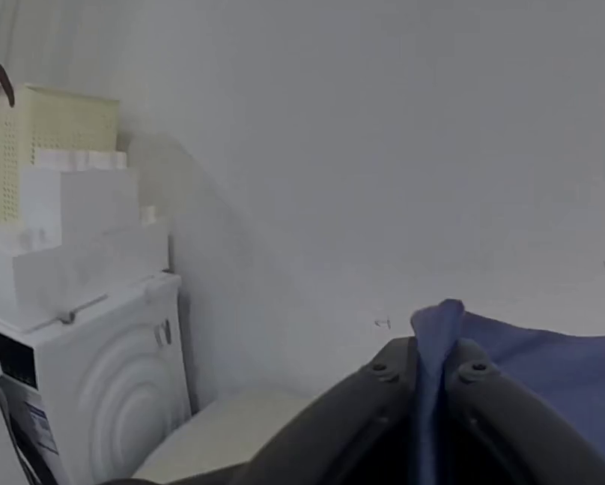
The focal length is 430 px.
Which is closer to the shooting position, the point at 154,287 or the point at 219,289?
the point at 154,287

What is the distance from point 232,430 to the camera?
1.09 m

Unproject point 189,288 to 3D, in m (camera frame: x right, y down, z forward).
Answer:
(-0.378, 0.157, 1.407)

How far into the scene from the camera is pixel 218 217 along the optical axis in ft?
4.35

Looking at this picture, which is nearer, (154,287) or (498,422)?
(498,422)

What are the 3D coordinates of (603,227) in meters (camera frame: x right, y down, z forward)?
(0.819, -0.011, 0.968)

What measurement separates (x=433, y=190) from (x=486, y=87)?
32.0 cm

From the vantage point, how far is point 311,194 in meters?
1.21

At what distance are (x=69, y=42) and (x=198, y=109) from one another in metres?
0.72

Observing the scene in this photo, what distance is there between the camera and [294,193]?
1230 millimetres

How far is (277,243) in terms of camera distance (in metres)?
1.27

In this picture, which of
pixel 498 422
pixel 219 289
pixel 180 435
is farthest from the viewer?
pixel 219 289

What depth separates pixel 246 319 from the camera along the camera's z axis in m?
1.35

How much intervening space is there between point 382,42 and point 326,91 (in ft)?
0.69

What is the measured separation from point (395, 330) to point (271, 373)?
1.423ft

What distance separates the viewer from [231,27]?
1.21m

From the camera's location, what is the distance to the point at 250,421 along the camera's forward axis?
1132 millimetres

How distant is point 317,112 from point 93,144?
2.182 ft

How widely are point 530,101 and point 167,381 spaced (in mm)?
1307

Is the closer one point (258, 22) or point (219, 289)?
point (258, 22)

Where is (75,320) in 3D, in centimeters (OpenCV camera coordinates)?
(-51.1, 18.8, 88.7)

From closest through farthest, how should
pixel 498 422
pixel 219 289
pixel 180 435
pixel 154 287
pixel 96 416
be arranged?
1. pixel 498 422
2. pixel 96 416
3. pixel 180 435
4. pixel 154 287
5. pixel 219 289

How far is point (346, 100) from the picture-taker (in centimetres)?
113.4
